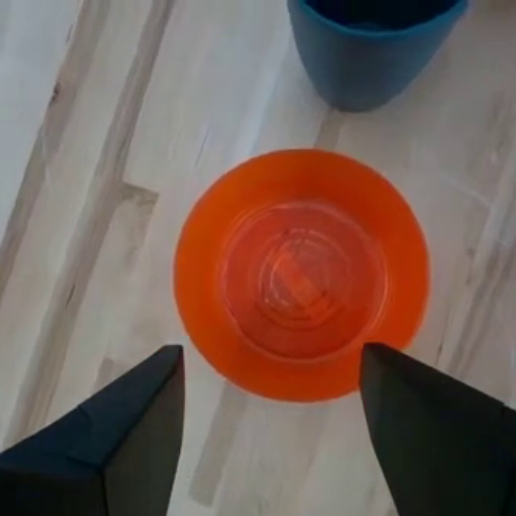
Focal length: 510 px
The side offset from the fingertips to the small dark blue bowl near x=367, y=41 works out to 0.043 m right.
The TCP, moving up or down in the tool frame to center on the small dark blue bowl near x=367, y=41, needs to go 0.077 m up.
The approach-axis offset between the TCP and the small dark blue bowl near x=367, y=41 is 0.104 m.
